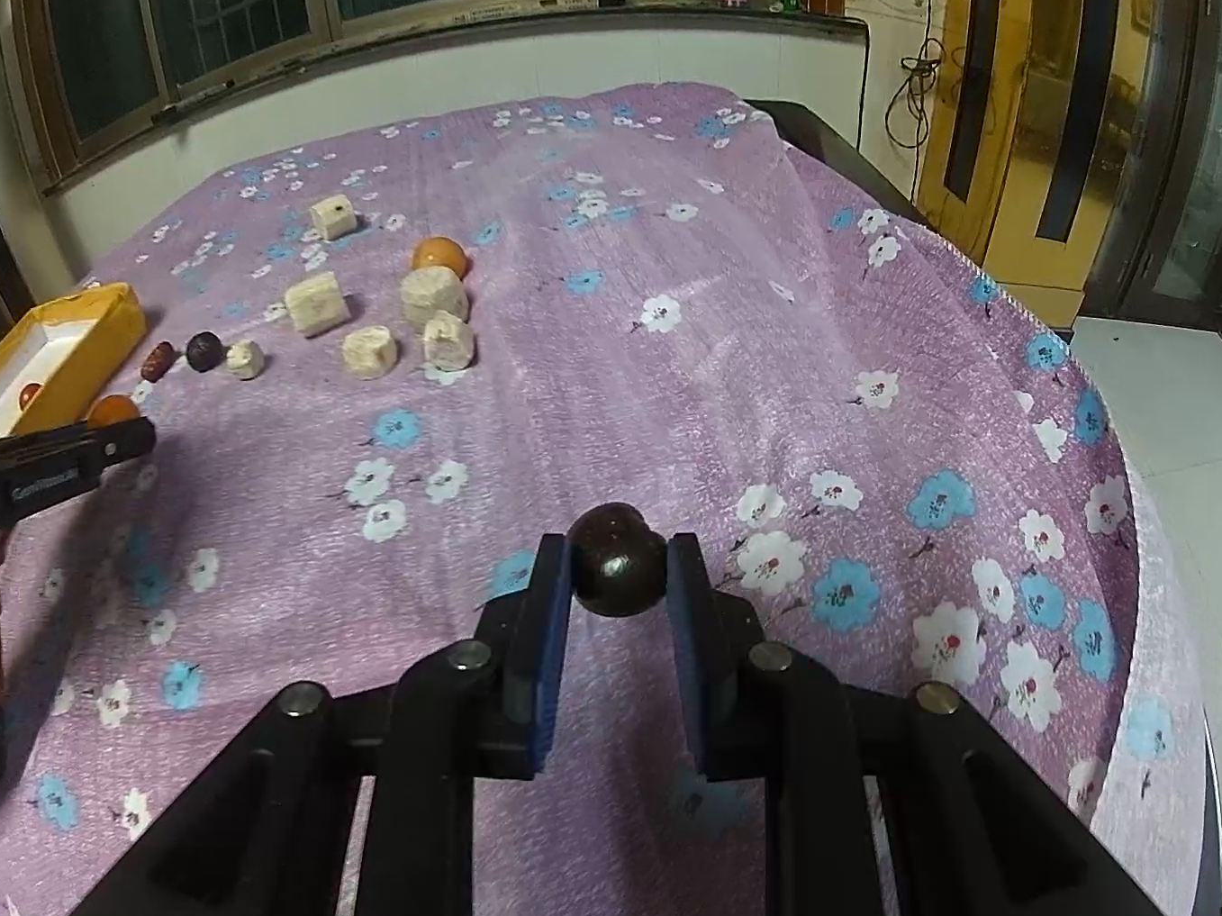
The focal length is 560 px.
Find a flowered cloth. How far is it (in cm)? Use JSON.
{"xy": [718, 341], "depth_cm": 23.6}
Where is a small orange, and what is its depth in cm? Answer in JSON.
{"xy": [438, 251], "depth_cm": 28.8}
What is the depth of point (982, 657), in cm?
10.7
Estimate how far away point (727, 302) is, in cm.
25.4
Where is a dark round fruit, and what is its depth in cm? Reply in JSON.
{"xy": [618, 557], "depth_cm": 11.2}
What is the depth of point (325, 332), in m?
0.28
